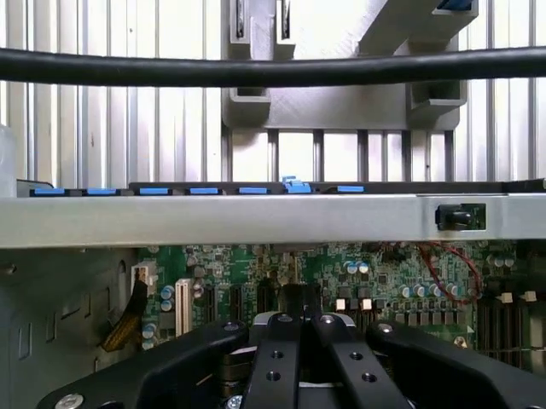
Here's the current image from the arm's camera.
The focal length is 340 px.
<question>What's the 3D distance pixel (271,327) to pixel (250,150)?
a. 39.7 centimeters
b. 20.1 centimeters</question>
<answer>b.</answer>
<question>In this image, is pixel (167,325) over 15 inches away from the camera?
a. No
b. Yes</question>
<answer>a.</answer>
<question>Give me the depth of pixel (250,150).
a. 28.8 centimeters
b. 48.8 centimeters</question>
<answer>a.</answer>
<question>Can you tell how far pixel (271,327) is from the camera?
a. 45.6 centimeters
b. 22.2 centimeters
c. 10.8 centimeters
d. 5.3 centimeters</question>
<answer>c.</answer>
